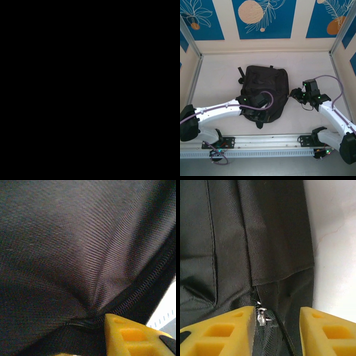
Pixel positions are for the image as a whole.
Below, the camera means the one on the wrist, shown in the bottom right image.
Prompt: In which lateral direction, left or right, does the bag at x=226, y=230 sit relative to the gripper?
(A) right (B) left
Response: (B) left

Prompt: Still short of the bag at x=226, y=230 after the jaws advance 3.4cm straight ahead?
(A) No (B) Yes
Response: (B) Yes

